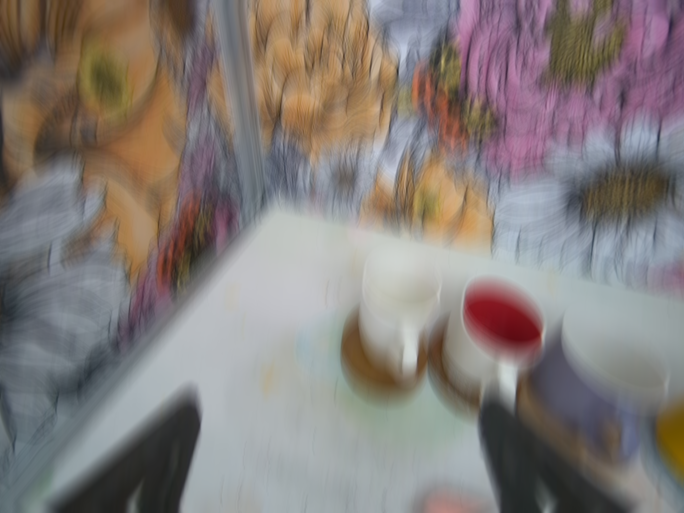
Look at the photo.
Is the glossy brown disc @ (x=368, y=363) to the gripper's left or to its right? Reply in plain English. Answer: It's right for the glossy brown disc @ (x=368, y=363).
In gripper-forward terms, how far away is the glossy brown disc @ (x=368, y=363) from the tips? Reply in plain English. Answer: 19 cm along the approach axis.
